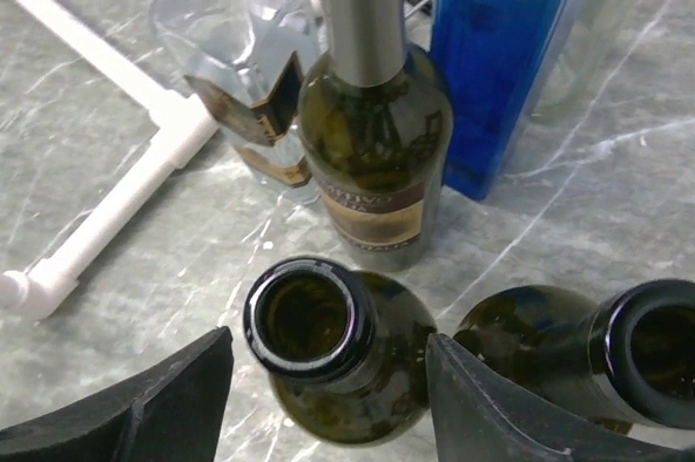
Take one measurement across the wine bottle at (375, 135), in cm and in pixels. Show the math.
Physical size ≈ 6.9 cm
Endpoints: (299, 135), (450, 135)
Apparent size = 450 − 299 = 151 px
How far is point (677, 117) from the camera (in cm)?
40.8
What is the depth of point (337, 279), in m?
0.11
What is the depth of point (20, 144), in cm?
47.0
